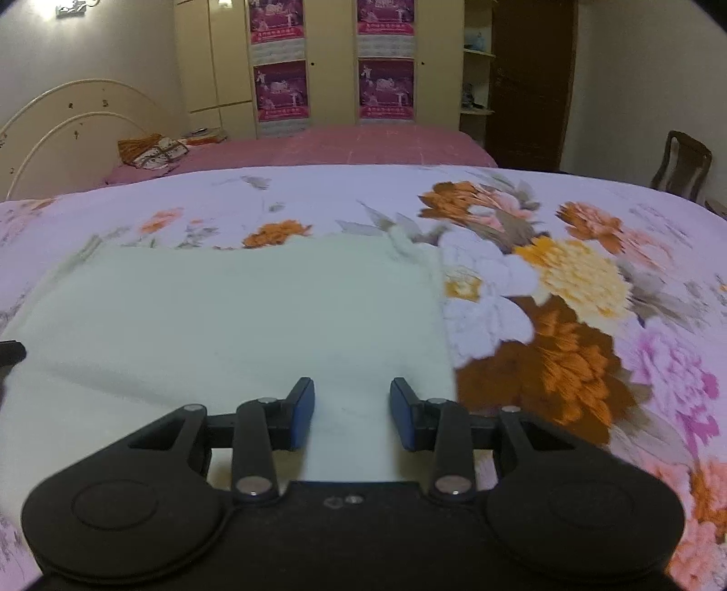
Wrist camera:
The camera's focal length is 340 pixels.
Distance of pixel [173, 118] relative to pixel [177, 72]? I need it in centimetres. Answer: 41 cm.
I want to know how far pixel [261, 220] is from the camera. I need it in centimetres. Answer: 33 cm.
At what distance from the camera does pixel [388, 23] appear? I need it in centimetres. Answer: 168 cm.
